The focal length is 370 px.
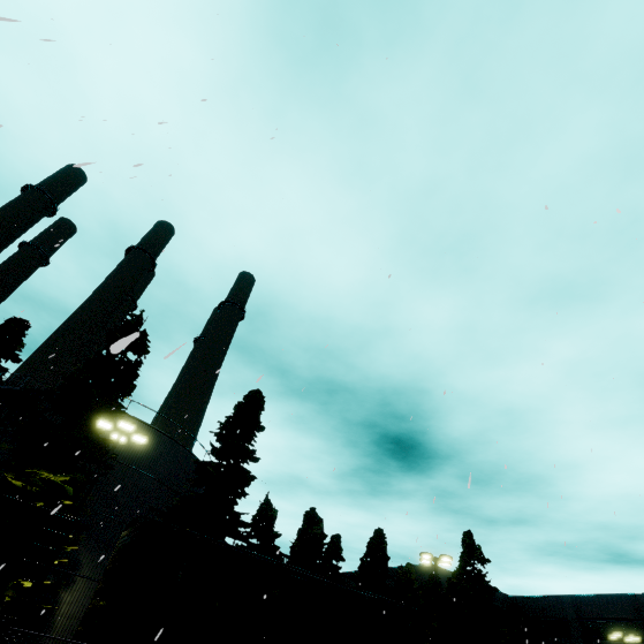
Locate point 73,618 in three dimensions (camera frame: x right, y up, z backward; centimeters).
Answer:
(-1341, -1596, -1884)

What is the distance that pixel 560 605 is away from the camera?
152 ft

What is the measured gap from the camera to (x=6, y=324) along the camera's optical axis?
27.0 m

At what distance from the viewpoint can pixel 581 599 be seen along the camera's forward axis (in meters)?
45.1

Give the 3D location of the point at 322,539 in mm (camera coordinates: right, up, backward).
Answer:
(-132, -25164, -41539)

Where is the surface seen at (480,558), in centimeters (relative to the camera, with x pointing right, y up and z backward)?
(1389, -2093, -3226)

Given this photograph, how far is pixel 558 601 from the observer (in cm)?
4677

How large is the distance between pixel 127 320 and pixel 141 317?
1.31 meters

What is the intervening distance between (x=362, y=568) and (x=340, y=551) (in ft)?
49.1

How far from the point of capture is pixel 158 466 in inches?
1003

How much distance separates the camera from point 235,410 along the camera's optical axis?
26.0 meters

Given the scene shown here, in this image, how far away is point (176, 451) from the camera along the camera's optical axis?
27.1 meters

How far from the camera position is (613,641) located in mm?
41009

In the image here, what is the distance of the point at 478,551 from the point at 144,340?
108ft

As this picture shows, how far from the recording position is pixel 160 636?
9308 mm

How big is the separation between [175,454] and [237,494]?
6668 millimetres
